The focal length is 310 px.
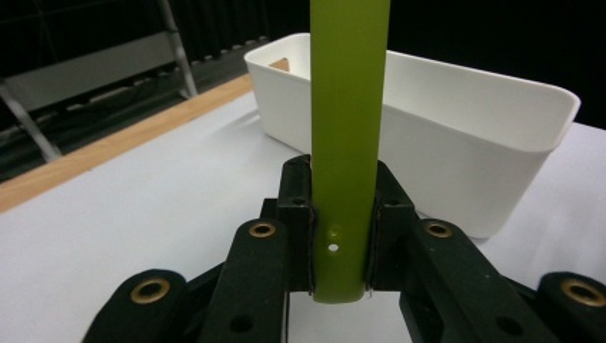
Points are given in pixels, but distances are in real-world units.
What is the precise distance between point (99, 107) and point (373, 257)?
218.1 cm

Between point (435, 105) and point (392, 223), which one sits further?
point (435, 105)

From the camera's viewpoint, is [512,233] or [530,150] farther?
[512,233]

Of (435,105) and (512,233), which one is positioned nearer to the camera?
(512,233)

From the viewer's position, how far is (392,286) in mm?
86

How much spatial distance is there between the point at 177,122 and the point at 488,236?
41.2 cm

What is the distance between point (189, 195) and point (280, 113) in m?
0.123

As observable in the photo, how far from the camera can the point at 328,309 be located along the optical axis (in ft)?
0.692

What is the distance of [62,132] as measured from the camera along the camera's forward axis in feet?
5.431

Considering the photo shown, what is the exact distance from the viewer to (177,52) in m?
1.634

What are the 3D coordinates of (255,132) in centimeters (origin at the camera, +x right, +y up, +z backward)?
(-5.9, 4.9, -38.3)

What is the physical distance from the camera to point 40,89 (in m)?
1.336

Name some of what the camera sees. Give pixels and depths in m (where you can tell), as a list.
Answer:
- green phone case (349,135): 0.074 m
- white bin (458,122)

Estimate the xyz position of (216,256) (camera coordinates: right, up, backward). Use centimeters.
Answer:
(-7.0, -6.8, -24.9)

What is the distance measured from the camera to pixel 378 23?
0.213 feet

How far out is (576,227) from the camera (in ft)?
0.808

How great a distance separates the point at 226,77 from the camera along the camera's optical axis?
2.089 meters

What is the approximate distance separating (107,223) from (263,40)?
255.5cm
